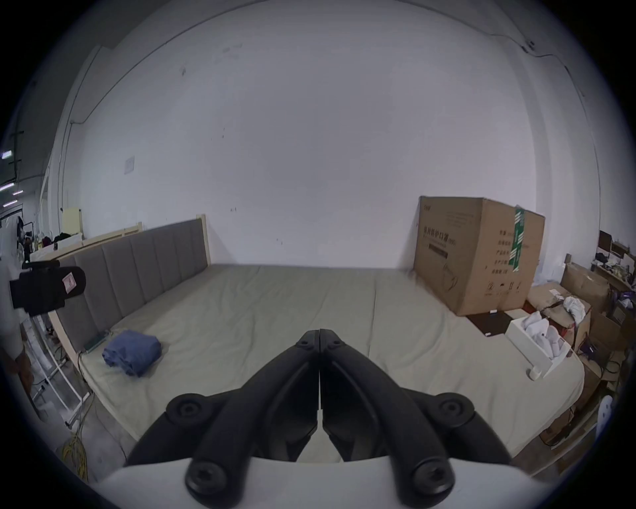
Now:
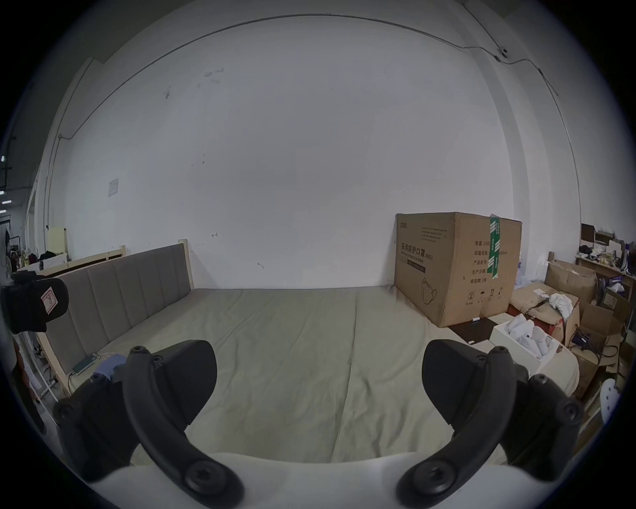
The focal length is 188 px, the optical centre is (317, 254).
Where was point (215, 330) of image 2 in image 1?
[231, 305]
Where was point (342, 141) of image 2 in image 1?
[367, 119]
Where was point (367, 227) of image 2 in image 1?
[390, 208]
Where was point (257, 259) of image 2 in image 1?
[276, 236]
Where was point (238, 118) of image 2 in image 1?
[258, 94]
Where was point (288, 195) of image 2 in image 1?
[310, 171]
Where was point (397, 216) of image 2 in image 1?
[421, 198]
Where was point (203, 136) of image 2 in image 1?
[222, 111]
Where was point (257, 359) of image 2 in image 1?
[273, 336]
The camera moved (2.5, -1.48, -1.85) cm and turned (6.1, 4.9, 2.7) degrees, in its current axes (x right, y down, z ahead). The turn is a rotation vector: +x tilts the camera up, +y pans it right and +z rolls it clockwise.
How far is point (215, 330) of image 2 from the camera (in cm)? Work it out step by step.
Match in image 1: (231, 305)
Lens distortion: too large to triangulate
Depth ≈ 69.6 cm
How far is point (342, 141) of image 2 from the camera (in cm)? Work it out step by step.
Match in image 1: (367, 119)
Lens distortion: too large to triangulate
Depth ≈ 108.3 cm
